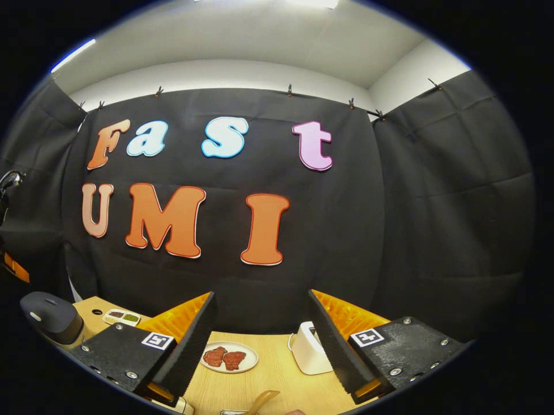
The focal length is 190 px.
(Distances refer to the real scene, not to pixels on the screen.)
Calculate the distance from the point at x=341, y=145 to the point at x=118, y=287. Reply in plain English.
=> Just about 1382 millimetres.
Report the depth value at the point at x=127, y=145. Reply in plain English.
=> I'd estimate 639 millimetres.
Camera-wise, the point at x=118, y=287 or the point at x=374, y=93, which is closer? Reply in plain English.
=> The point at x=118, y=287 is nearer the lens.
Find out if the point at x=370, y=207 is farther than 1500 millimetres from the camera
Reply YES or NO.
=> NO.
